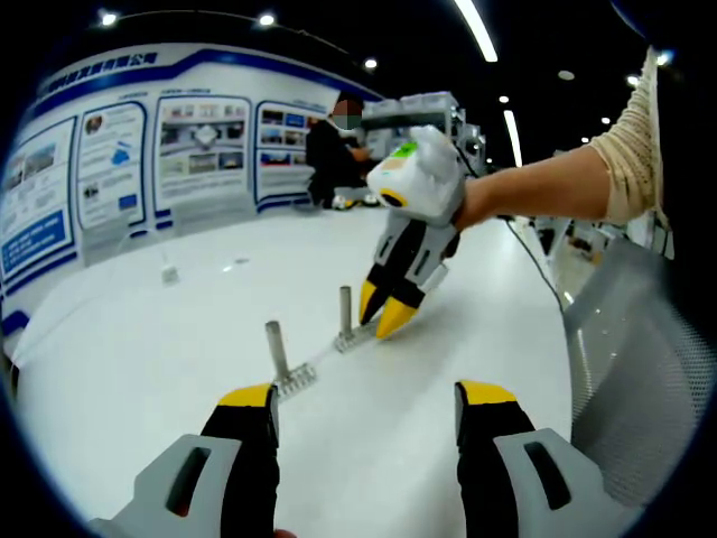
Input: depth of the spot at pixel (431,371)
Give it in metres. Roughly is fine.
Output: 0.20 m.
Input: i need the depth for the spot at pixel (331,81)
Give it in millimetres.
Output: 2257 mm.
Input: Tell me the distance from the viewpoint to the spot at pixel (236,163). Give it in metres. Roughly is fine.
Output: 1.84 m.
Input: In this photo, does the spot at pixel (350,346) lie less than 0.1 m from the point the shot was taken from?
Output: Nope.
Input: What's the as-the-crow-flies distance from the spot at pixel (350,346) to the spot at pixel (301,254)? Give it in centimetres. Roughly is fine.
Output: 34 cm.
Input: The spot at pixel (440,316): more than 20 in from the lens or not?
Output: Nope.
